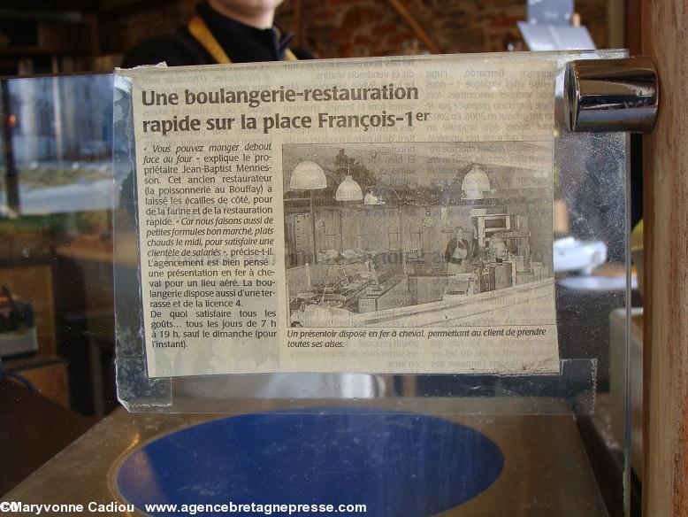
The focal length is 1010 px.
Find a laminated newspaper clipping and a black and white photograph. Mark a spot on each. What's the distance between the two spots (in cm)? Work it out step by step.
Laminated newspaper clipping: pixel (347, 217), depth ~ 37.2 cm
Black and white photograph: pixel (417, 235), depth ~ 37.2 cm
Offset in the image plane ~ 2.7 cm
Depth offset = 37.2 - 37.2 = 0.0 cm
Distance = sqrt(offset in the image plane**2 + depth offset**2) = sqrt(2.7**2 + 0.0**2) = 2.7 cm
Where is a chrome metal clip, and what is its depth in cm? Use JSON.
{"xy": [612, 95], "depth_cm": 34.1}
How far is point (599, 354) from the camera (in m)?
0.38
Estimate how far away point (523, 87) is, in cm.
36.3
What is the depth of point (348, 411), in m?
0.40
